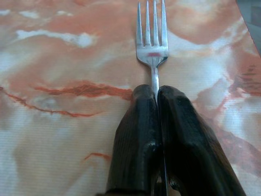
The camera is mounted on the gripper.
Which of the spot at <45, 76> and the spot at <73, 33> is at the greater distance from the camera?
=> The more distant is the spot at <73, 33>.
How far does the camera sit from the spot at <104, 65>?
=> 123 millimetres from the camera.
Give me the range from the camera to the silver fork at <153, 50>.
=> Depth: 134 millimetres.
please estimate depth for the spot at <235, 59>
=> It's 117 millimetres away.
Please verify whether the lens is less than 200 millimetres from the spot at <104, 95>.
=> Yes.
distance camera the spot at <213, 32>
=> It's 132 millimetres away.
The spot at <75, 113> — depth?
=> 106 millimetres or so.
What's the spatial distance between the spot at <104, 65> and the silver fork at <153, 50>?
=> Looks like 42 millimetres.
